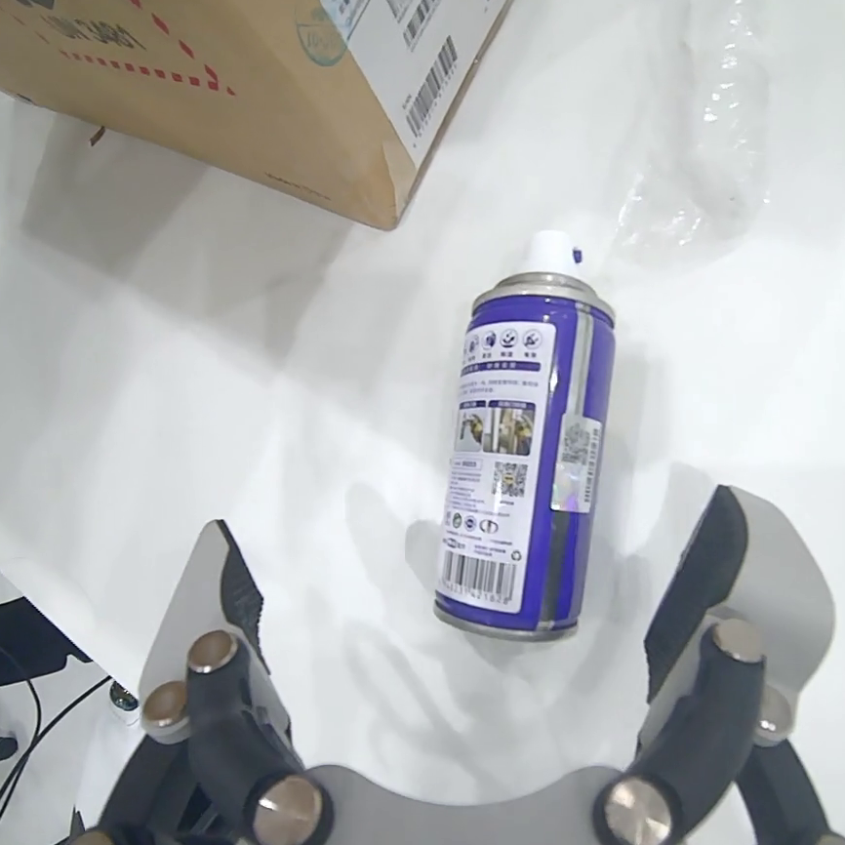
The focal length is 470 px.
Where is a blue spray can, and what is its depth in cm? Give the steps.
Position in the image: (523, 466)
Endpoints: (455, 433), (602, 451)
Apparent span = √((602 − 455)² + (451 − 433)²) = 148 px
True span ≈ 4.4 cm
Distance = focal length × true span ÷ apparent span = 470 × 4.4 ÷ 148 = 14.0 cm
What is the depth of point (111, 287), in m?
0.226
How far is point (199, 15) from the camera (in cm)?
9.4
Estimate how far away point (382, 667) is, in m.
0.184
